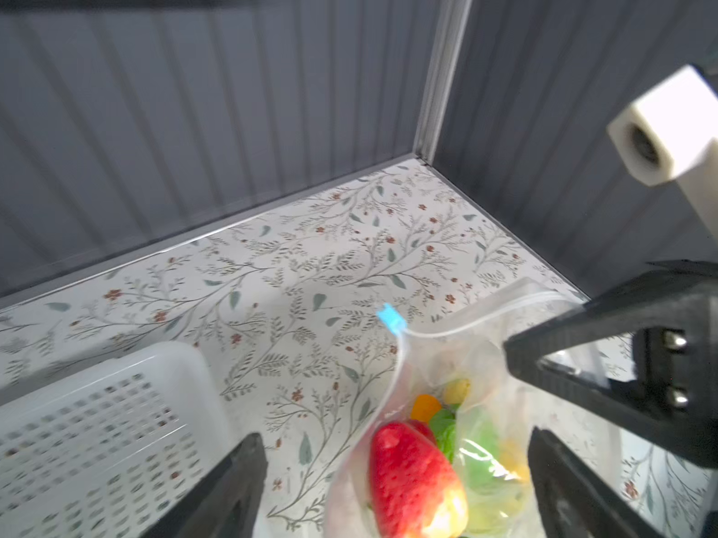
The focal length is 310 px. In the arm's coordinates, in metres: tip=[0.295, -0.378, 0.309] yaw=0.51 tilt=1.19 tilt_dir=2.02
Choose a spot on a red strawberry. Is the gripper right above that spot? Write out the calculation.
Red strawberry: pixel (417, 492)
Where the gripper would land: (367, 501)
Error right in the picture ≈ 0.027 m
Error up in the picture ≈ 0.003 m
Picture right, in the arm's axes = (cos(yaw), sin(yaw)) = (cos(0.51), sin(0.51)) = (0.873, 0.488)
Picture up, in the arm's axes = (-sin(yaw), cos(yaw)) = (-0.488, 0.873)
Move = error right * picture right + error up * picture up = 0.027 * (0.873, 0.488) + 0.003 * (-0.488, 0.873) = (0.022, 0.016) m
New position = tip + move = (0.295, -0.378) + (0.022, 0.016) = (0.317, -0.362) m
Length of the move = sqrt(0.022^2 + 0.016^2) = 0.027 m
Lined up (within 0.02 m)? 0.027 >= 0.02, so no
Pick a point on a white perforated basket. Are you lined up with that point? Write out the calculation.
White perforated basket: pixel (80, 459)
Where the gripper would land: (367, 501)
Error right in the picture ≈ -0.264 m
Error up in the picture ≈ 0.046 m
Picture right, in the arm's axes = (cos(yaw), sin(yaw)) = (cos(0.51), sin(0.51)) = (0.873, 0.488)
Picture up, in the arm's axes = (-sin(yaw), cos(yaw)) = (-0.488, 0.873)
Move = error right * picture right + error up * picture up = -0.264 * (0.873, 0.488) + 0.046 * (-0.488, 0.873) = (-0.253, -0.089) m
New position = tip + move = (0.295, -0.378) + (-0.253, -0.089) = (0.042, -0.467) m
Length of the move = sqrt((-0.253)^2 + (-0.089)^2) = 0.268 m
Lined up (within 0.02 m)? 0.268 >= 0.02, so no
